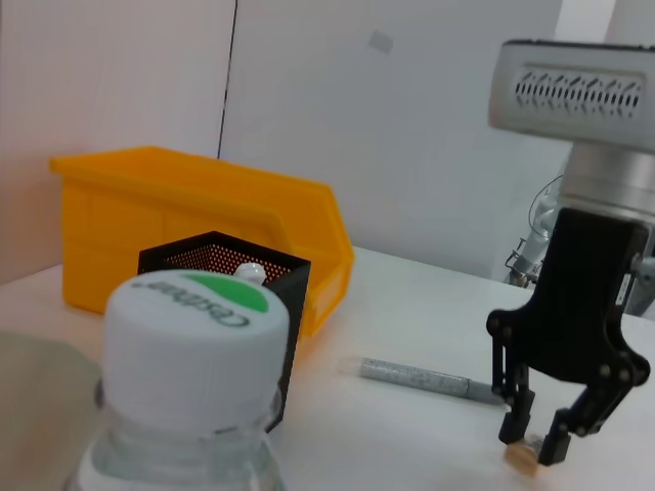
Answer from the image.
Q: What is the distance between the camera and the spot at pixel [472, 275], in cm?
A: 77 cm
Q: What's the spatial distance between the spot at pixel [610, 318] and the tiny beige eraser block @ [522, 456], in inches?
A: 5 in
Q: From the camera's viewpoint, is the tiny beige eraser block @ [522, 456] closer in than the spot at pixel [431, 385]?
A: yes
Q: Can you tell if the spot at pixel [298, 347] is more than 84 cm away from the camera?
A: no
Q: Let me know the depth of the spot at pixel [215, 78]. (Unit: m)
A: 0.78 m
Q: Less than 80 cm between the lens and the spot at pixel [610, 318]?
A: yes
